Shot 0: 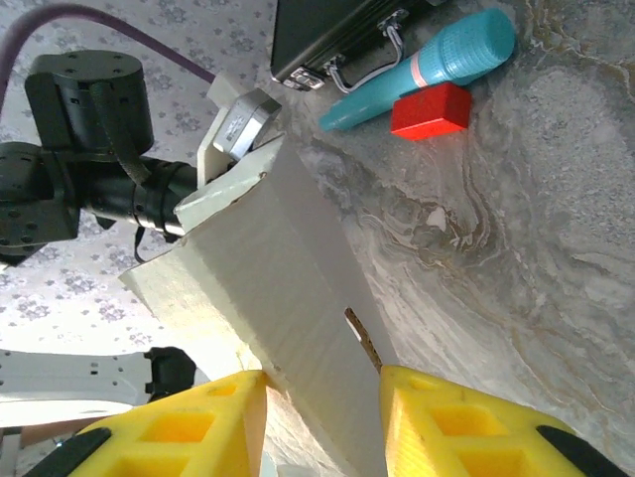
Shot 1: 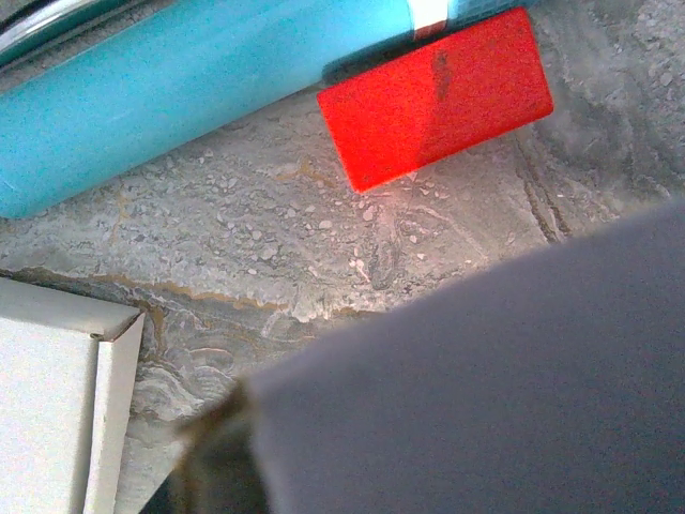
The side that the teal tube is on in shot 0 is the right.
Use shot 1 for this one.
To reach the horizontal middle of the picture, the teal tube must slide right.
